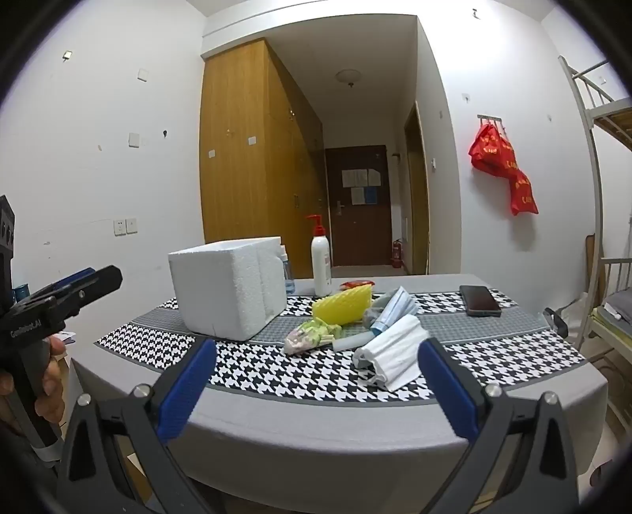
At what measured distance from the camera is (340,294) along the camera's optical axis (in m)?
0.403

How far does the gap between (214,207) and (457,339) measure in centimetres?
180.9

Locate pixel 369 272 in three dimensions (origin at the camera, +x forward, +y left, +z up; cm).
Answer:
(365.1, -80.8, -4.9)

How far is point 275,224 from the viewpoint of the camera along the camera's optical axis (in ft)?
5.747

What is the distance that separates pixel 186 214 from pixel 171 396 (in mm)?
1789

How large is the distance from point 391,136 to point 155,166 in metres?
3.620

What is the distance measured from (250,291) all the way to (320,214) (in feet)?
10.426

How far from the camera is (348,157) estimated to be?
3766mm

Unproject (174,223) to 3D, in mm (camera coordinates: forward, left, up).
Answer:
(1435, 976, 311)

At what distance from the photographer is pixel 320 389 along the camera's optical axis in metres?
0.268

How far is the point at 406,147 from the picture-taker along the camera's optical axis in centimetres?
264.2

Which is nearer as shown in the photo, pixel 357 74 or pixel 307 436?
pixel 307 436

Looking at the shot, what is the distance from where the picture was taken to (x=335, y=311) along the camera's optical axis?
1.317 ft

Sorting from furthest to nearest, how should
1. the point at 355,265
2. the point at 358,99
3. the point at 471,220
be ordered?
the point at 355,265, the point at 358,99, the point at 471,220

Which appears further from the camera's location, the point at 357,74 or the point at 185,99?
the point at 357,74

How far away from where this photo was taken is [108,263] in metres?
0.917

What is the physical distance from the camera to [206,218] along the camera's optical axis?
174.7 centimetres

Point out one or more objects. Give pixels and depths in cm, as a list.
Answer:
- table (316, 427): 20.7 cm
